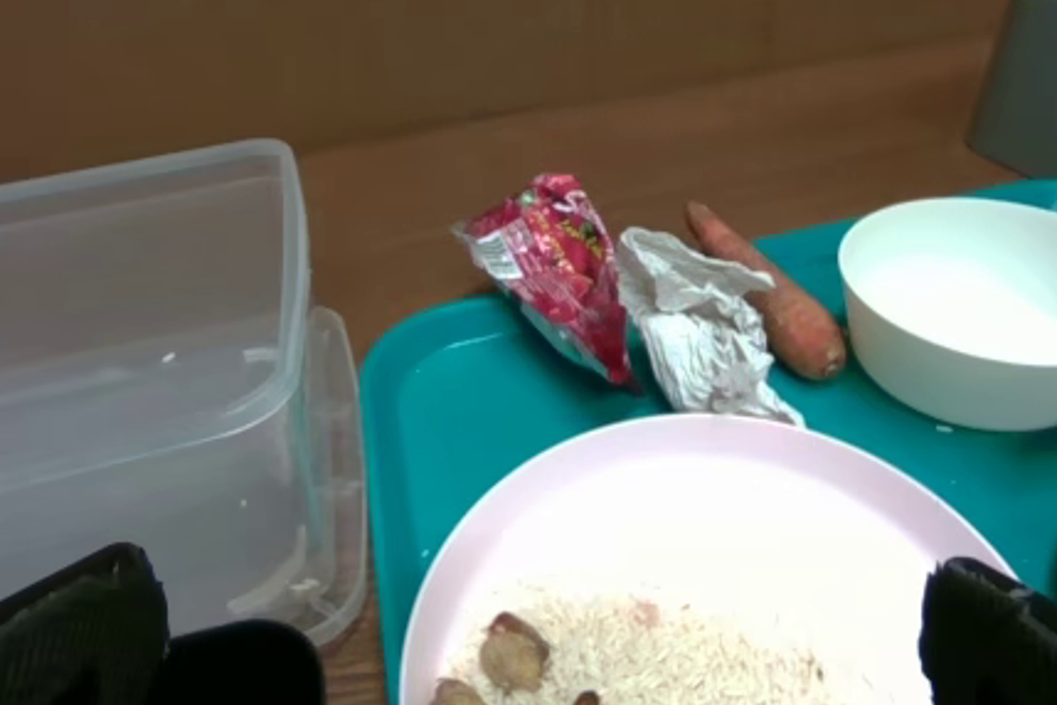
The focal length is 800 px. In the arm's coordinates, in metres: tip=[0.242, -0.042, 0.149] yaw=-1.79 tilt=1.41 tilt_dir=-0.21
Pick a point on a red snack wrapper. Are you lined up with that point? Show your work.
Red snack wrapper: at (538, 242)
Where the gripper would land if it went straight down: below the image
Offset right in the image ≈ -0.011 m
Offset up in the image ≈ 0.276 m
Image right, in the arm's axes = (cos(yaw), sin(yaw)) = (cos(-1.79), sin(-1.79)) = (-0.217, -0.976)
Image up, in the arm's axes = (-sin(yaw), cos(yaw)) = (0.976, -0.217)
Move = offset right × image right + offset up × image up = -0.011 × (-0.217, -0.976) + 0.276 × (0.976, -0.217) = (0.272, -0.049) m
Target = tip + move = (0.242, -0.042) + (0.272, -0.049) = (0.514, -0.091) m
Length of the move = √(0.272² + (-0.049)²) = 0.276 m
Lined up (within 0.02 m)? 0.276 ≥ 0.02, so no
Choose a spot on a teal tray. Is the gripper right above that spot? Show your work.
Teal tray: at (479, 400)
Where the gripper would land if it went straight down: below the image
Offset right in the image ≈ -0.040 m
Offset up in the image ≈ 0.206 m
Image right, in the arm's axes = (cos(yaw), sin(yaw)) = (cos(-1.79), sin(-1.79)) = (-0.217, -0.976)
Image up, in the arm's axes = (-sin(yaw), cos(yaw)) = (0.976, -0.217)
Move = offset right × image right + offset up × image up = -0.040 × (-0.217, -0.976) + 0.206 × (0.976, -0.217) = (0.210, -0.006) m
Target = tip + move = (0.242, -0.042) + (0.210, -0.006) = (0.452, -0.048) m
Length of the move = √(0.210² + (-0.006)²) = 0.210 m
Lined up (within 0.02 m)? 0.210 ≥ 0.02, so no
